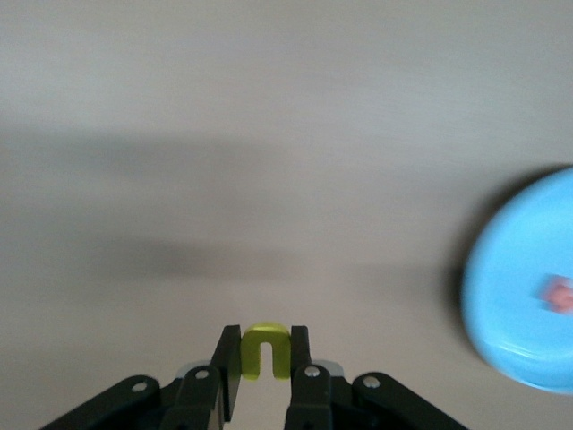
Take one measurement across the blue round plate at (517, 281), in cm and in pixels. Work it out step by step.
Real size ≈ 16.2 cm
Opposite edges: (517, 194), (517, 380)
Size in the image = 380 - 194 = 186 px
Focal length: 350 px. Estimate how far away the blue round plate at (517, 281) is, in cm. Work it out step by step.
Distance = focal length · real size / size in the image = 350 · 16.2 / 186 = 30.5 cm
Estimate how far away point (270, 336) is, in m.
0.145
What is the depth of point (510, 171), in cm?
28.2
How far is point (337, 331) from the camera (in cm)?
31.3
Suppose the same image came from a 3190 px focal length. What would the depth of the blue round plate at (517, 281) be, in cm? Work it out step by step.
Distance = focal length · real size / size in the image = 3190 · 16.2 / 186 = 277.8 cm
